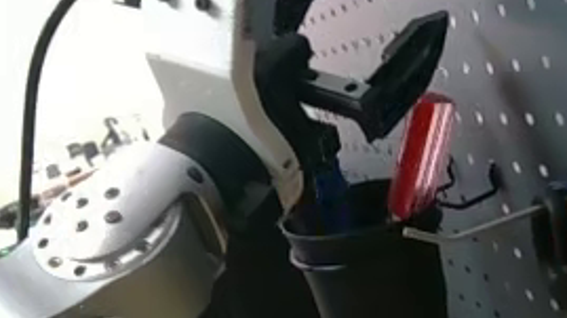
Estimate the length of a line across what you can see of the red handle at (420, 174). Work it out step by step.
Actual span ≈ 5.9 cm
Edge pixels: (408, 219), (442, 95)
Span in the image = √((442 − 408)² + (219 − 95)²) = 129 px
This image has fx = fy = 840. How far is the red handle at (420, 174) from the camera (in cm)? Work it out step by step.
Depth = focal length × actual span / span in the image = 840 × 5.9 / 129 = 38.4 cm
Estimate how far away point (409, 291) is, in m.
0.404
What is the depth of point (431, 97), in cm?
38.4
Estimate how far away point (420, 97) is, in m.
0.362
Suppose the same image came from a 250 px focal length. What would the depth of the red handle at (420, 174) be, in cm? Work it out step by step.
Depth = focal length × actual span / span in the image = 250 × 5.9 / 129 = 11.4 cm
